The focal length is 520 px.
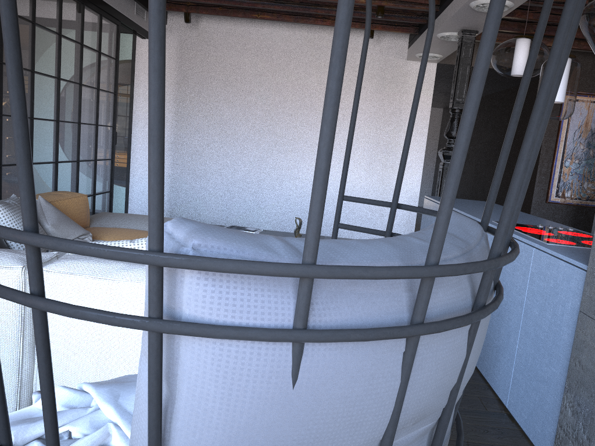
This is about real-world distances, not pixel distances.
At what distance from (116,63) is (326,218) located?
3.23m

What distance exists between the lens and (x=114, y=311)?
188 cm

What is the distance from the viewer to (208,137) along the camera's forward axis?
6.94m

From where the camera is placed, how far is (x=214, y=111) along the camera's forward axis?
6885 mm

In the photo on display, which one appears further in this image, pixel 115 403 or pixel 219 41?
pixel 219 41

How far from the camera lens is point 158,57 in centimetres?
36

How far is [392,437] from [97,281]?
1.61m

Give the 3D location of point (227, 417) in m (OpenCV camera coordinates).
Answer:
(-0.06, 0.16, 0.44)

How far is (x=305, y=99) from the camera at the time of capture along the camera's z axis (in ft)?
22.4

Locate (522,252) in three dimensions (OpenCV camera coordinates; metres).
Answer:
(1.10, 0.13, 2.53)

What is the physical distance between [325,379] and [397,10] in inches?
224

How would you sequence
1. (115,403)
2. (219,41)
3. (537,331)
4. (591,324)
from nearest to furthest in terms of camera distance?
(115,403), (591,324), (537,331), (219,41)

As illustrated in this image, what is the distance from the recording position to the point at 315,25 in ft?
21.7

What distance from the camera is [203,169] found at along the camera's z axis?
701 centimetres

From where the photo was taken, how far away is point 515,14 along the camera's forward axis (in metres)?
4.98

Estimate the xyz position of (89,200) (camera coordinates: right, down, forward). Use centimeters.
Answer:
(-222, -28, 551)

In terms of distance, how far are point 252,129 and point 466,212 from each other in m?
3.99

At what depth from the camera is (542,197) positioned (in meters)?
6.90

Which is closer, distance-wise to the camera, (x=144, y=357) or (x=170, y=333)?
(x=170, y=333)

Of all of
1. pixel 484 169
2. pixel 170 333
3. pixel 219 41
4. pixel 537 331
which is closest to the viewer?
pixel 170 333

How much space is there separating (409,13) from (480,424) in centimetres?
448

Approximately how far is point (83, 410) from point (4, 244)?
7.86ft

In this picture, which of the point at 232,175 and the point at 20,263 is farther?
the point at 232,175
